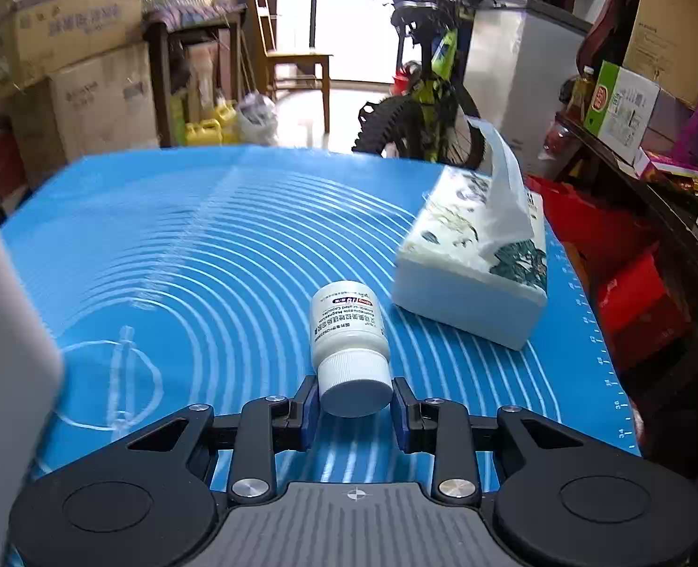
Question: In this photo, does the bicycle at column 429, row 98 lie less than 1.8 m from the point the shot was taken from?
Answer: yes

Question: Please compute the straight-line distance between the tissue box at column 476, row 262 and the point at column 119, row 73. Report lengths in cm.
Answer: 105.4

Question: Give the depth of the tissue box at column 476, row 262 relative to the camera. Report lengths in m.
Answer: 0.183

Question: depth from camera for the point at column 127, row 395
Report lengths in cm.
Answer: 16.5

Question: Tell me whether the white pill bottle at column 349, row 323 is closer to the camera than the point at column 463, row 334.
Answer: yes

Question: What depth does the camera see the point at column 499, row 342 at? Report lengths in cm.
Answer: 20.2

